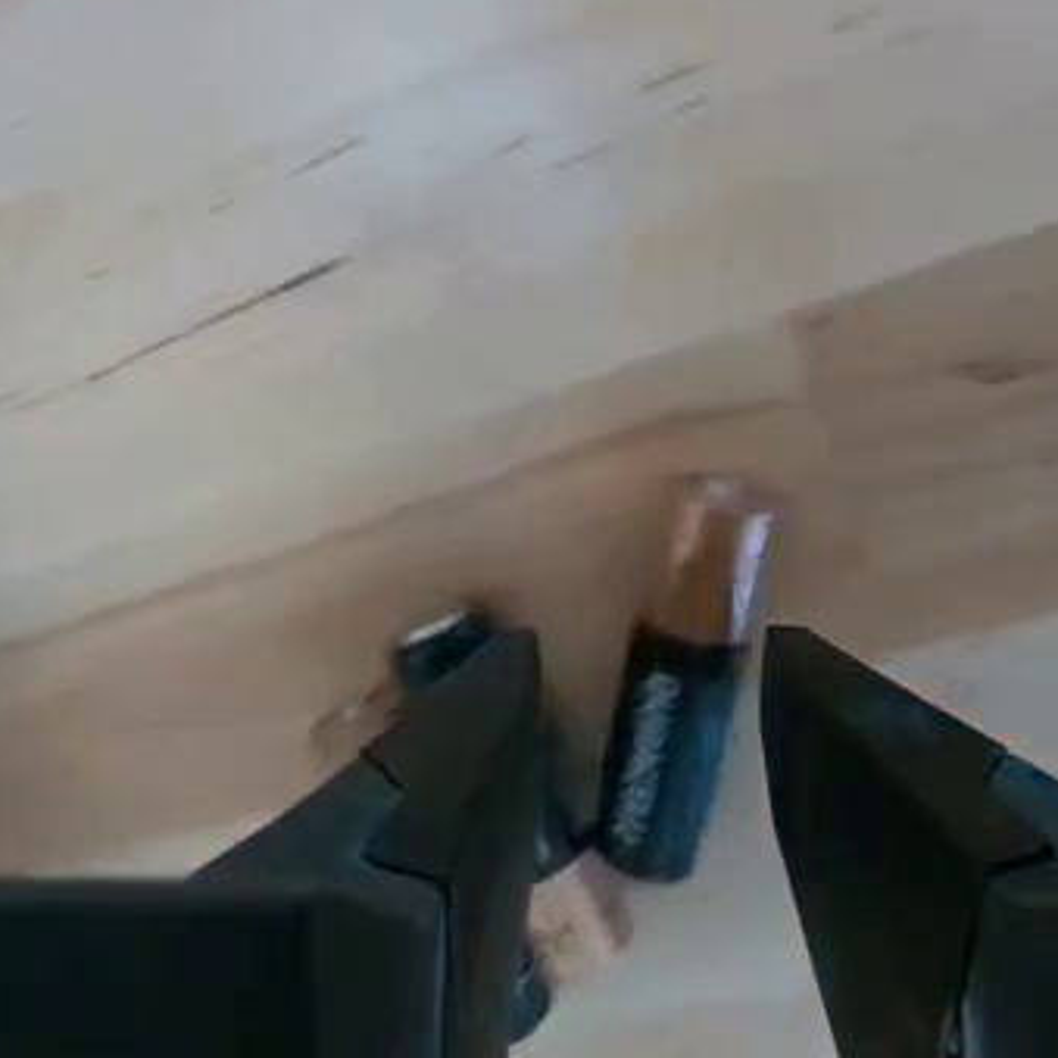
**With the gripper camera view in mind, would the copper-topped battery located at (725, 513) be narrower than 0.99 inches? Answer in JSON.**
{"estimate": true}

**For the copper-topped battery located at (725, 513) to end up horizontally centred in the image, which way sideways does it need to move? Answer in JSON.**
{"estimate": "left"}

**Is the measured width of the dark Duracell battery located at (691, 638) above 1 inch? Answer in JSON.**
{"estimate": false}

